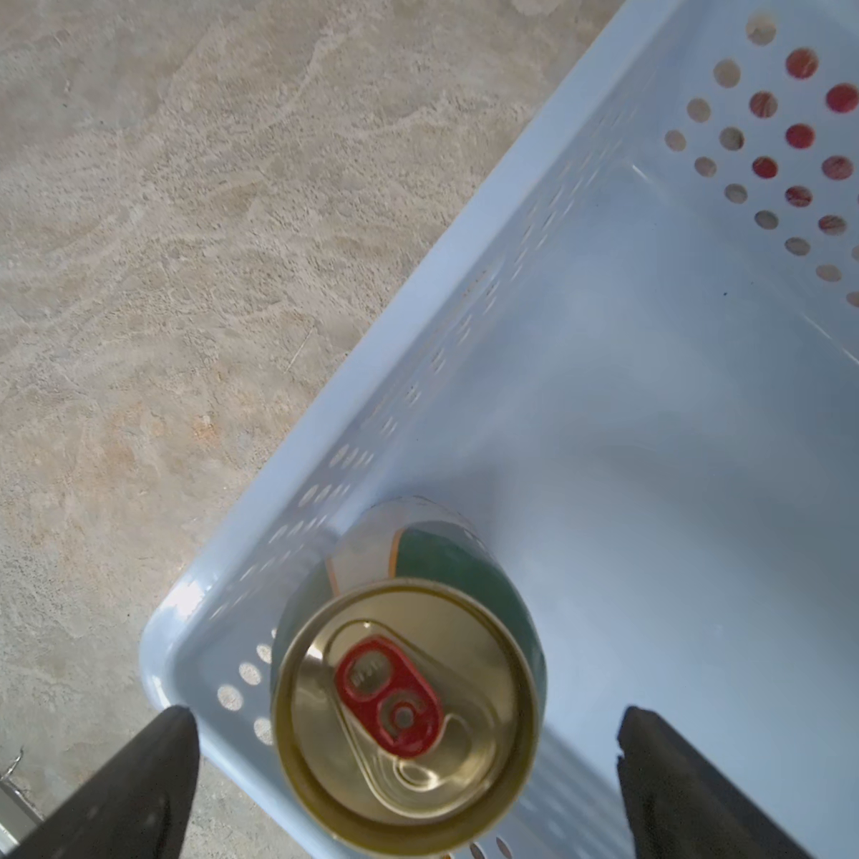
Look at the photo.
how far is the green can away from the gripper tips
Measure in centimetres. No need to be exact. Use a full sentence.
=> The gap from the gripper tips to the green can is around 1 centimetre.
